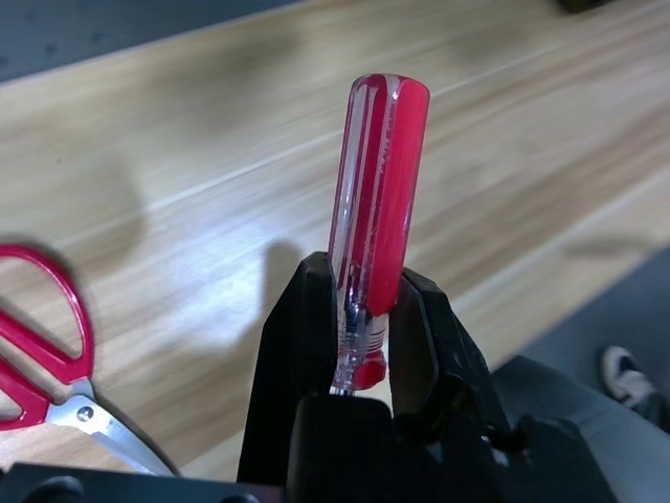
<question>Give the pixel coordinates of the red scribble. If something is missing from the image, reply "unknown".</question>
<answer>unknown</answer>
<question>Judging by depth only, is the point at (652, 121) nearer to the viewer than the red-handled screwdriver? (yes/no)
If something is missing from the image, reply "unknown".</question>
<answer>No.</answer>
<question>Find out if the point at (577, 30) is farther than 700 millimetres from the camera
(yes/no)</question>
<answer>No.</answer>
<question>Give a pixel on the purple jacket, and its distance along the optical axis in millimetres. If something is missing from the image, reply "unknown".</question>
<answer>unknown</answer>
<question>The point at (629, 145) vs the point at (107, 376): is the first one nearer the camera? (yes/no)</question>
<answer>No.</answer>
